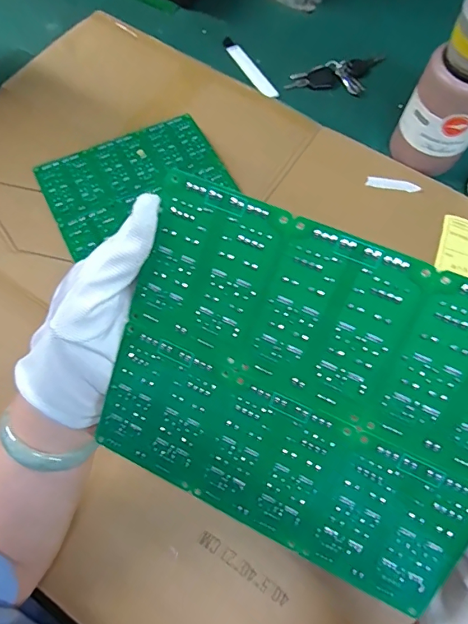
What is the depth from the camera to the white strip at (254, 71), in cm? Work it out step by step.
Edge pixels: (224, 38), (274, 98)
True size across the view ~ 11.7 cm
Size in pixels = sqrt((274 - 224)**2 + (98 - 38)**2) = 78 px
Focal length ~ 440 px
Distance = focal length * true size / size in pixels = 440 * 11.7 / 78 = 66.0 cm
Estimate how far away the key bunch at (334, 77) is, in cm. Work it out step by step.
Edge pixels: (284, 87), (383, 59)
True size across the view ~ 15.3 cm
Size in pixels = sqrt((383 - 284)**2 + (87 - 59)**2) = 103 px
Distance = focal length * true size / size in pixels = 440 * 15.3 / 103 = 65.4 cm
